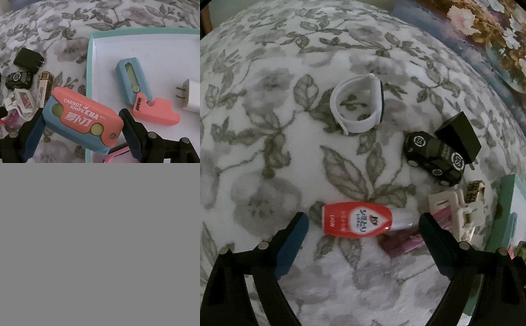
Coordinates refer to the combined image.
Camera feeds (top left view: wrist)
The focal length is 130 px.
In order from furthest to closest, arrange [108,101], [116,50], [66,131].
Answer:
[116,50] > [108,101] > [66,131]

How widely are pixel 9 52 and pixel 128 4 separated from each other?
0.326 metres

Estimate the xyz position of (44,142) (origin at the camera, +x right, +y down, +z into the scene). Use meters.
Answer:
(-0.084, 0.097, 0.166)

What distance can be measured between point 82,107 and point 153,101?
0.101m

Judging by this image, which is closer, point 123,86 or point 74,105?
point 74,105

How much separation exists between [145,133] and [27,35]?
1.089ft

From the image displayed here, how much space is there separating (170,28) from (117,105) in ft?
0.533

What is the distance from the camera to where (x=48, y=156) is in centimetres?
15.6

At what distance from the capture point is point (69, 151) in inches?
6.21

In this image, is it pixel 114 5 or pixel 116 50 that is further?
pixel 114 5

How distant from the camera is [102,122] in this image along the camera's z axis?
0.310 ft

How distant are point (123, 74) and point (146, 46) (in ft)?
0.260

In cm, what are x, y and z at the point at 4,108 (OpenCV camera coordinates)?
(-16.1, 5.0, 16.6)

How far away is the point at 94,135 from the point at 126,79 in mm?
97

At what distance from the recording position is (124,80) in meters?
0.168

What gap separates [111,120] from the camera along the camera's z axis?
96 mm

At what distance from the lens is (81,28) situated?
244mm

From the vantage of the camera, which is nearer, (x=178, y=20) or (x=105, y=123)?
(x=105, y=123)

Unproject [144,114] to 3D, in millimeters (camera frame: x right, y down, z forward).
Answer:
(57, 41, 146)

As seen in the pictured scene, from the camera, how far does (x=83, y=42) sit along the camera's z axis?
229mm

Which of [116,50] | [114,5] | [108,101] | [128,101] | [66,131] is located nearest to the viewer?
[66,131]

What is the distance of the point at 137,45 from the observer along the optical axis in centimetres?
20.7

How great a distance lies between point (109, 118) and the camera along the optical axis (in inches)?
3.77
